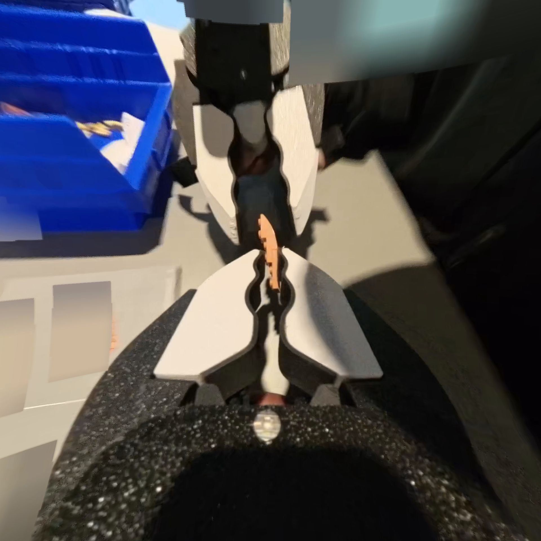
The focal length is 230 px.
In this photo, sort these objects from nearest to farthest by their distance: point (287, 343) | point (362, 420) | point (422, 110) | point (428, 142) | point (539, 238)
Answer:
point (362, 420), point (287, 343), point (539, 238), point (428, 142), point (422, 110)

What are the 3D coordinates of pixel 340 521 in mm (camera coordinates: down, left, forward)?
(41, -12, 37)

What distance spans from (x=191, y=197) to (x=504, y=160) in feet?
0.874

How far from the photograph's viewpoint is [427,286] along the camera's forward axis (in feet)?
0.679

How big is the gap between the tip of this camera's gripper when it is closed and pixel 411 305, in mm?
138

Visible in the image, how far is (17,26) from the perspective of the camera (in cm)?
22.8

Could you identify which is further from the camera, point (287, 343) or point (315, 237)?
point (315, 237)

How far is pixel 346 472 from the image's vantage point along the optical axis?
1.67 inches

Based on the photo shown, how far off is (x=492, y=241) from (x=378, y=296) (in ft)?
0.290

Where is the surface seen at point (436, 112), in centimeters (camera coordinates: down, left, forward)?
(-16.0, -16.7, 22.9)

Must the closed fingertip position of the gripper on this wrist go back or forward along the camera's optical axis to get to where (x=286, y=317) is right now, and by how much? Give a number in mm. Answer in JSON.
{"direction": "back", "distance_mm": 62}

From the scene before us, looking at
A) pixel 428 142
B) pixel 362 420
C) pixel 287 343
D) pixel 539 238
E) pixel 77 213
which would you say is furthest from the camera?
pixel 428 142

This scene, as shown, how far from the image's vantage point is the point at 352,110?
269 millimetres

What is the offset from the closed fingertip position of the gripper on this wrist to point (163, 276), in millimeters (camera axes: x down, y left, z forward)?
(16, 88, 45)

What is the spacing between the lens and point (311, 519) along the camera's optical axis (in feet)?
0.123

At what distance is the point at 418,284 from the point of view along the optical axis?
20.7cm

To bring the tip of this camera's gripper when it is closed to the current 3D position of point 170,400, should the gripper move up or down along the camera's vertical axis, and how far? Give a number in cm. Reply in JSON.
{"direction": "down", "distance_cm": 4.3}

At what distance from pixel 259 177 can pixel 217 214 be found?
14.4 cm

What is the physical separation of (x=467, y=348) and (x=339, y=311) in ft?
0.545

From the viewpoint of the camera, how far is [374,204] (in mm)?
264

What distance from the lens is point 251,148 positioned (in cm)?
18.9

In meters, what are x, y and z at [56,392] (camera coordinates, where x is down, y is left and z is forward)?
(0.076, 0.133, 0.141)

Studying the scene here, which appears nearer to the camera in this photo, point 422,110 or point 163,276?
point 163,276

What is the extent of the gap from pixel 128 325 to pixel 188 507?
0.511ft

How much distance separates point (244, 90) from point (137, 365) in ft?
0.561

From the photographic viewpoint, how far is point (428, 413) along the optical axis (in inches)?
2.16

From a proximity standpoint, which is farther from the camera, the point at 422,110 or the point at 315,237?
the point at 422,110
